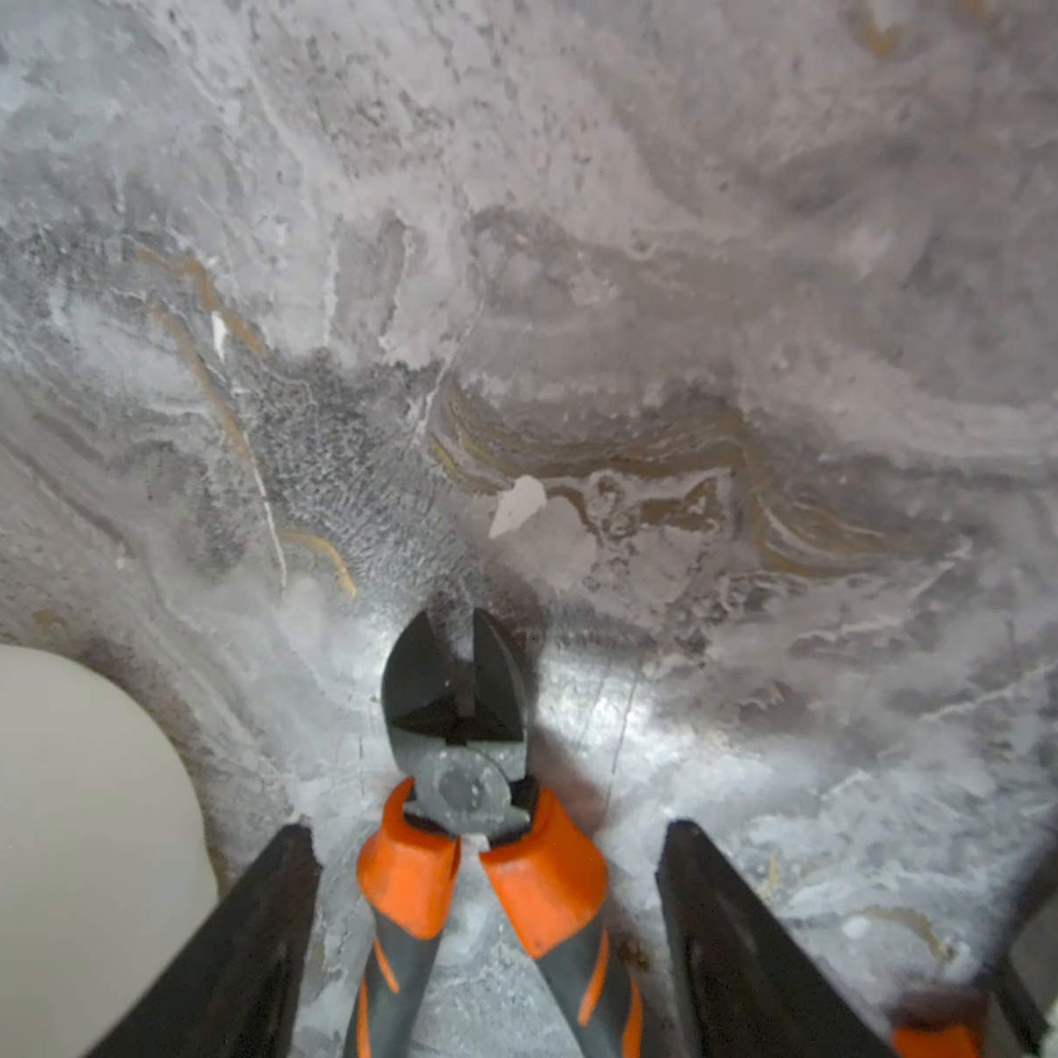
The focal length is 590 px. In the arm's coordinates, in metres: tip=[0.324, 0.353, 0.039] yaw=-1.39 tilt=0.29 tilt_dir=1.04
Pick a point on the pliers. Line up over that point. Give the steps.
Pliers: pixel (459, 743)
Spot straight below the gripper: (514, 805)
Error right in the picture ≈ -0.010 m
Error up in the picture ≈ 0.010 m
Picture right, in the arm's axes = (cos(yaw), sin(yaw)) = (cos(-1.39), sin(-1.39)) = (0.180, -0.984)
Picture up, in the arm's axes = (-sin(yaw), cos(yaw)) = (0.984, 0.180)
Move = error right × picture right + error up × picture up = -0.010 × (0.180, -0.984) + 0.010 × (0.984, 0.180) = (0.008, 0.012) m
Target = tip + move = (0.324, 0.353) + (0.008, 0.012) = (0.332, 0.365) m
Length of the move = √(0.008² + 0.012²) = 0.014 m
Lined up to begin with (within 0.02 m)? 0.014 < 0.02, so yes
